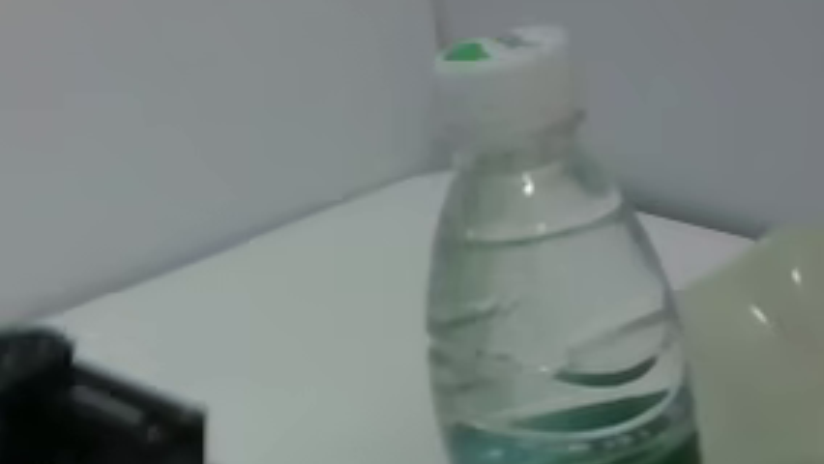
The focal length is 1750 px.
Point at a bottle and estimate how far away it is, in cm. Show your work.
Location: (561, 390)
Endpoints: (442, 424), (688, 383)
Apparent span = sqrt((688 - 442)^2 + (424 - 383)^2) = 249 px
Physical span: about 5.6 cm
Depth = focal length * physical span / apparent span = 1750 * 5.6 / 249 = 39.4 cm
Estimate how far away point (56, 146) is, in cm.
86.8
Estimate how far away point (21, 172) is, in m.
0.87
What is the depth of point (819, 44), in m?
0.66
